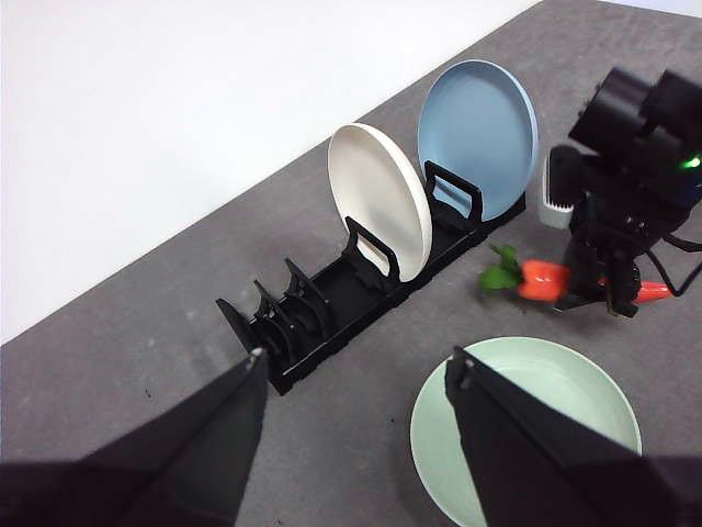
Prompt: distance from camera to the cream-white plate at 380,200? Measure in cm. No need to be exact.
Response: It's roughly 62 cm from the lens.

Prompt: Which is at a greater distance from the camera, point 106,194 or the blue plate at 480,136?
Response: Point 106,194 is further away.

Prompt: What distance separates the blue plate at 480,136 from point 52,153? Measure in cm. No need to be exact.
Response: Approximately 59 cm.

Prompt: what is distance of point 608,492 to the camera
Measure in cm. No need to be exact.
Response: Roughly 6 cm from the viewpoint.

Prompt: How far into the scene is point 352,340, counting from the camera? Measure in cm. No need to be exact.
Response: Approximately 62 cm.

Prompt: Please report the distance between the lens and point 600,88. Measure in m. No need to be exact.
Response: Its depth is about 0.37 m.

